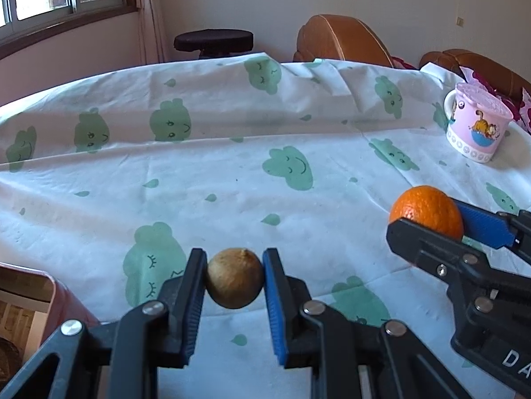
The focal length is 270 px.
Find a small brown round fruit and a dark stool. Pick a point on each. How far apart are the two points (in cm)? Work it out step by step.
Small brown round fruit: pixel (233, 277), depth: about 9.9 cm
Dark stool: pixel (214, 41), depth: about 165.2 cm
Difference in the image plane: about 104.1 cm
Depth difference = 165.2 - 9.9 = 155.3 cm
Straight-line distance = sqrt(difference in the image plane^2 + depth difference^2) = sqrt(104.1^2 + 155.3^2) = 187.0 cm
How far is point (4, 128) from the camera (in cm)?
24.0
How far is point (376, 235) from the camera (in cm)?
17.6
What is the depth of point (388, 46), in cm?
189.6
